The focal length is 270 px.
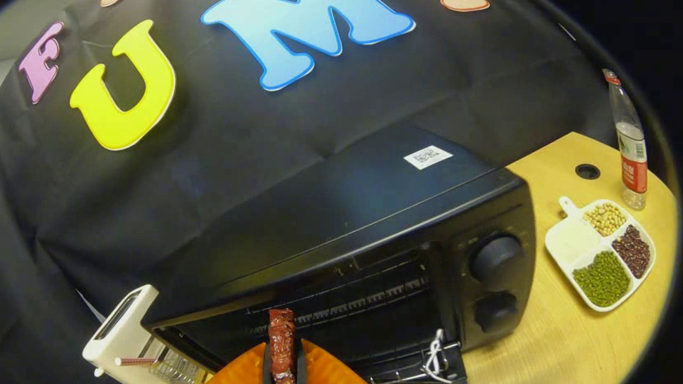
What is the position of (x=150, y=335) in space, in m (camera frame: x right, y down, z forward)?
(-0.276, 0.237, 0.263)

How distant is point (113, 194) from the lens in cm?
43.7

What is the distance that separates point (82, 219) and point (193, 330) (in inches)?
22.60

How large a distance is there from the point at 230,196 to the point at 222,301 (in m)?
0.36

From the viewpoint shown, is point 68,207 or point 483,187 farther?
point 68,207

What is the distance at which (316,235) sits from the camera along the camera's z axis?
16.4 cm

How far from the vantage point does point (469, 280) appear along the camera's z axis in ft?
0.48

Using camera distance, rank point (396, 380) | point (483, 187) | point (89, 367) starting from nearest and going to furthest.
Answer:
1. point (483, 187)
2. point (396, 380)
3. point (89, 367)

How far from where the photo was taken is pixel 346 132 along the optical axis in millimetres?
453

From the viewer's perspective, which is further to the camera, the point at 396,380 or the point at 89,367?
the point at 89,367

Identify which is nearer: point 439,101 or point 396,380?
point 396,380

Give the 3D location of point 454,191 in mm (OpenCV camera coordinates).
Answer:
(64, -3, 140)

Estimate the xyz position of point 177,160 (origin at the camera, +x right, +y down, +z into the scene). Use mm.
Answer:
(-308, -81, 442)

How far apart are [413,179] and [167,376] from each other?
1.408 feet

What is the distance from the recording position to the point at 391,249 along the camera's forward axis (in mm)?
128

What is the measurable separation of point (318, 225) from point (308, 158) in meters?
0.30

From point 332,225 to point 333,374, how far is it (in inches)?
4.06

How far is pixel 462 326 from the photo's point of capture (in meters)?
0.17

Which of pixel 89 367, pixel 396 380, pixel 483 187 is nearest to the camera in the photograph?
pixel 483 187

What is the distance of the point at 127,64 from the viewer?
0.38 metres

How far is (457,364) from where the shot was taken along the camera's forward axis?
16.5 centimetres

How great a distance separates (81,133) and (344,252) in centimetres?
69.5

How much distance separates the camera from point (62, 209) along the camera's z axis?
1.361 feet
